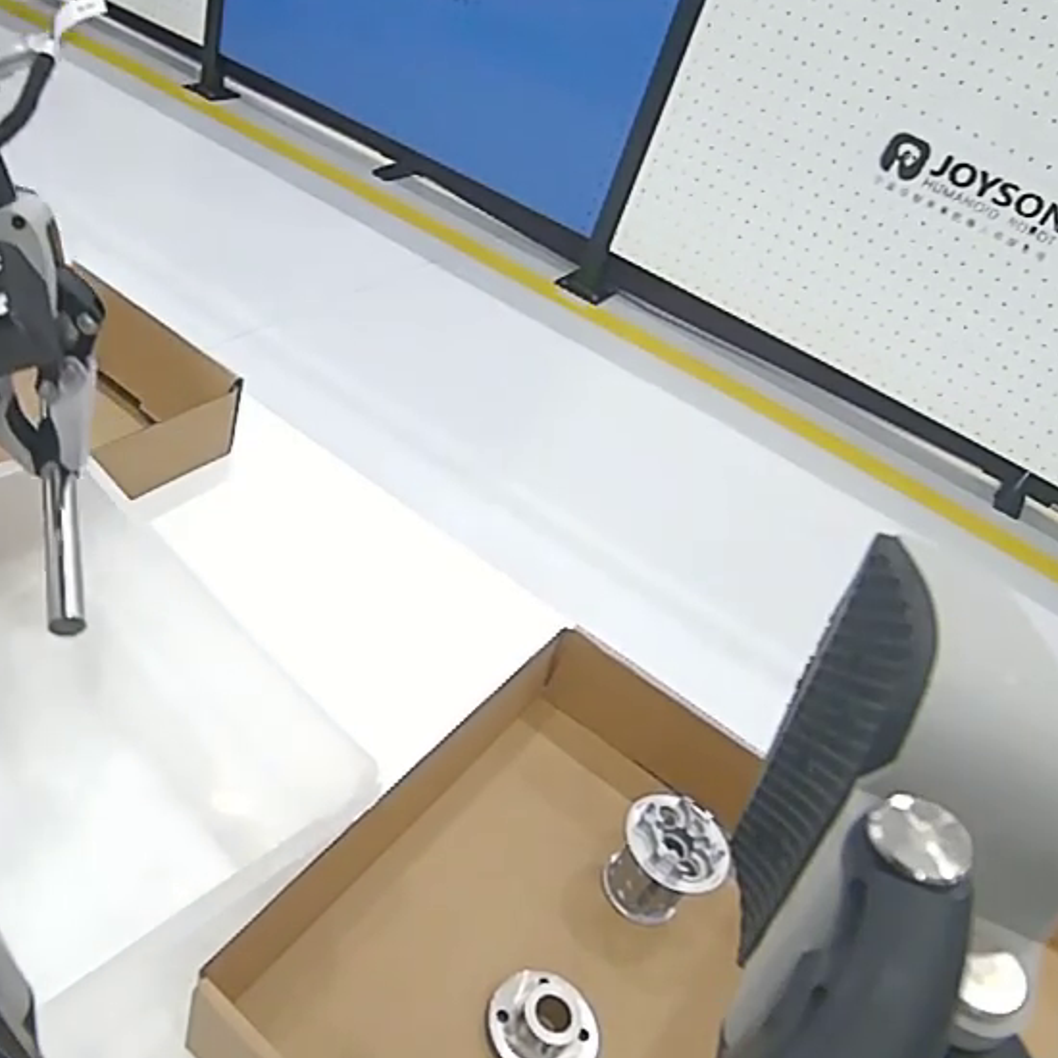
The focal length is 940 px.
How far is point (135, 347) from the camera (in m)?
0.725
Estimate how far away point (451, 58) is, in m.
2.254
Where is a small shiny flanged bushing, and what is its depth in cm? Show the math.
Position in the image: (672, 851)
Edge pixels: (606, 892), (714, 819)
Apparent size = sqrt((714 - 606)^2 + (892 - 819)^2) = 130 px
Real size ≈ 7.2 cm
Distance from the camera = focal length * real size / apparent size = 940 * 7.2 / 130 = 52.1 cm
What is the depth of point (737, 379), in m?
2.134
